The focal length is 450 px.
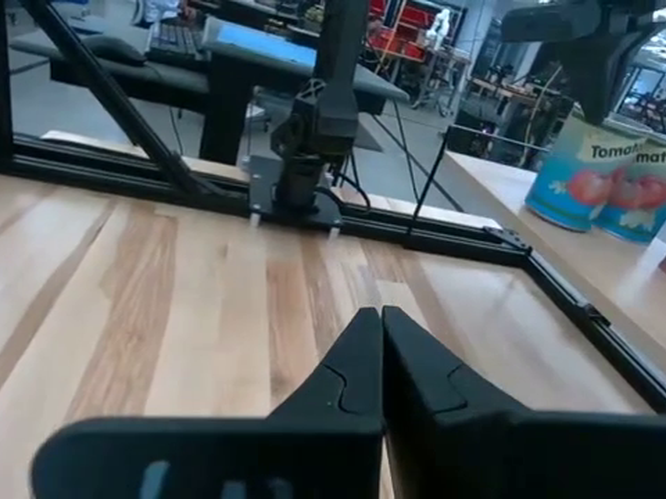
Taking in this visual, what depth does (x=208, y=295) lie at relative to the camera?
0.435 metres

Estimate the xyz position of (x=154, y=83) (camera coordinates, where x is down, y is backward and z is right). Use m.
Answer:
(-0.330, -0.889, -0.355)

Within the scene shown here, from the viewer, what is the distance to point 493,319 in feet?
1.774

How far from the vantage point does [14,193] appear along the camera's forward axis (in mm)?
496

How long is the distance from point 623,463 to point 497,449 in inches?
0.41

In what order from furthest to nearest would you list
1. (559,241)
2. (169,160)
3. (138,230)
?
(169,160)
(138,230)
(559,241)

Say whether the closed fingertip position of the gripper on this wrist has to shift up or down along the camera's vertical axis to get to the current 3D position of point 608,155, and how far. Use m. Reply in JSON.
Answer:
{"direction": "up", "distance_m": 0.102}

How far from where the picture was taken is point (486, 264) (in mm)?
677

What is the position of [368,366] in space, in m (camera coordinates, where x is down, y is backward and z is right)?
(0.019, -0.073, 0.006)

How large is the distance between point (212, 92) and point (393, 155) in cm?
284.5

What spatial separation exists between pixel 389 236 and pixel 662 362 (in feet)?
1.325

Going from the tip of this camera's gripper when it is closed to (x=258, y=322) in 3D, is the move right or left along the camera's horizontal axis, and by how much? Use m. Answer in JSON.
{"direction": "left", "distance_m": 0.079}

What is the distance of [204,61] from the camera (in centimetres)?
95.6

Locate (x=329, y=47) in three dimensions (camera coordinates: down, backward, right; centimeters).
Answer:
(-23.7, -52.7, -0.4)

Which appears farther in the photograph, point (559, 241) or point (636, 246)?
point (636, 246)

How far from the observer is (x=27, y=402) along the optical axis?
288mm

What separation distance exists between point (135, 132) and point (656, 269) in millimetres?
557

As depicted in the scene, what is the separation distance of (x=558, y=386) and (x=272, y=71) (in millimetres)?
769

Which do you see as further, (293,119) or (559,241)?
(293,119)

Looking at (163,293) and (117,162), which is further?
(117,162)

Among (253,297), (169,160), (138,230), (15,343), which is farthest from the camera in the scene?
(169,160)

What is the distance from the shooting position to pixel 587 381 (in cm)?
48.0

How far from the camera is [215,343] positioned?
1.251 ft

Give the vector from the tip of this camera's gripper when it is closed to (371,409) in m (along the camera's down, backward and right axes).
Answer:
(0.002, 0.049, -0.005)

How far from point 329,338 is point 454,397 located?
1.217 feet

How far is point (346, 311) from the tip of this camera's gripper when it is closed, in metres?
0.367

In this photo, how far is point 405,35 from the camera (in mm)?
4561
